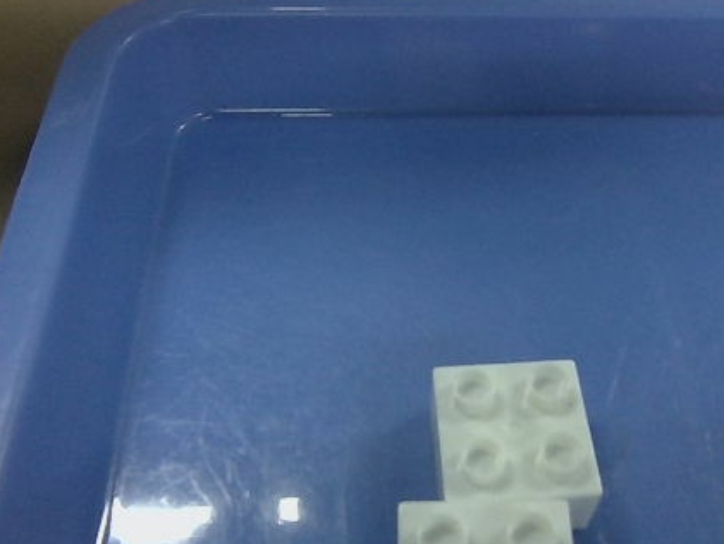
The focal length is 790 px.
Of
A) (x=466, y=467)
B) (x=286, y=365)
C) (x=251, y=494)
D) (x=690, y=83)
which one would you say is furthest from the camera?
(x=690, y=83)

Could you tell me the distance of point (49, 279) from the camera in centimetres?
18.2

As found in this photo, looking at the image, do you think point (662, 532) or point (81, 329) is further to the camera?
point (81, 329)

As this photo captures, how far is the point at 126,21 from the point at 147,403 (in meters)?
0.112

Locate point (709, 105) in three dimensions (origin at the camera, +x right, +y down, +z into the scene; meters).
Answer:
(0.112, -0.054, 0.251)

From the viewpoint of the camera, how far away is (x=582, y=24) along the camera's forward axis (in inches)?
9.28

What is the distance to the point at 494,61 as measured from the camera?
9.59 inches

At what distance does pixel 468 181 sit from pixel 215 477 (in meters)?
0.112

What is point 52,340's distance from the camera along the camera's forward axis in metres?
0.178

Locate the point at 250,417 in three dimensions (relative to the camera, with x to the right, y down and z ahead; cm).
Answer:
(-2.6, 3.5, 19.1)

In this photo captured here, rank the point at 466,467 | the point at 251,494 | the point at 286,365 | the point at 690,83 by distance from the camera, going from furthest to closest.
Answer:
the point at 690,83, the point at 286,365, the point at 251,494, the point at 466,467

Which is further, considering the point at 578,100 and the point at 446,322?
the point at 578,100

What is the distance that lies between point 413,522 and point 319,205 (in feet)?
0.366

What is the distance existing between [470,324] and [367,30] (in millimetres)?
95

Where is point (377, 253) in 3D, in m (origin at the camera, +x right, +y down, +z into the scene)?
(0.004, -0.005, 0.220)

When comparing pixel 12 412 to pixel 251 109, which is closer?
pixel 12 412

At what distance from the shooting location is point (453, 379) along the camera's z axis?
17.2 centimetres

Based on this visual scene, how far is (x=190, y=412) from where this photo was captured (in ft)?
0.633

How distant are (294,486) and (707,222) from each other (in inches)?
5.43

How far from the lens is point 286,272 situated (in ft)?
0.714

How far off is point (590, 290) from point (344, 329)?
0.067 metres

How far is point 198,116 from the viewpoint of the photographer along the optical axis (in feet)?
0.834

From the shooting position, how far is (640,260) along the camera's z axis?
0.216 meters
